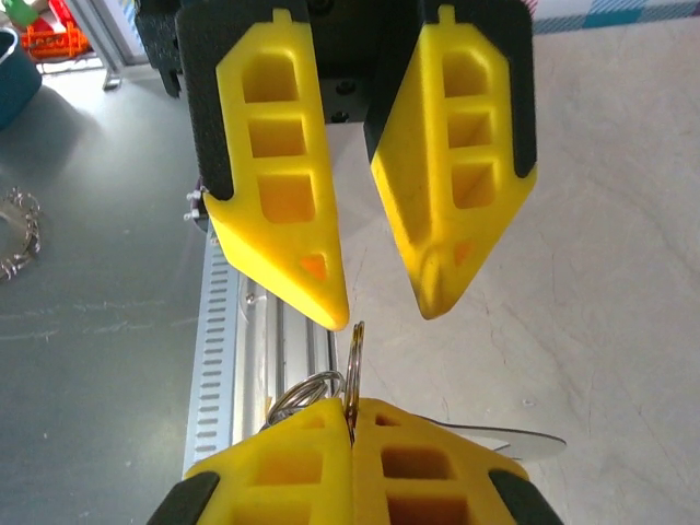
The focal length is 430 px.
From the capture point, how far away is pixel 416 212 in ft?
0.35

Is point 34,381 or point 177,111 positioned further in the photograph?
point 177,111

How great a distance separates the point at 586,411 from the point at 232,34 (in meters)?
0.40

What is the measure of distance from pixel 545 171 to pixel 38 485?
0.59m

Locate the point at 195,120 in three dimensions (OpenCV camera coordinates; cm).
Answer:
(-2.9, -2.8, 8.3)

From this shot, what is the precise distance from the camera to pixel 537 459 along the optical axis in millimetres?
350

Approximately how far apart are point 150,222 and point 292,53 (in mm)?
467

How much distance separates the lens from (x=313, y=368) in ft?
1.31

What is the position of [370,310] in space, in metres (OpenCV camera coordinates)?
(0.025, 0.046, 0.428)

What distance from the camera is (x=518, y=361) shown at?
0.39m

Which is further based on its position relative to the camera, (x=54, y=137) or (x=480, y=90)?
(x=54, y=137)

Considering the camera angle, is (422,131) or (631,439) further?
(631,439)

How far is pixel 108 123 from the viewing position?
23.37 inches

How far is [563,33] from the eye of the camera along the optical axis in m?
0.63

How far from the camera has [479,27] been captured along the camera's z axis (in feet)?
0.31

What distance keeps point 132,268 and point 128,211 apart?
0.273ft

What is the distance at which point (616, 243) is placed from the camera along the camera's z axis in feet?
1.46
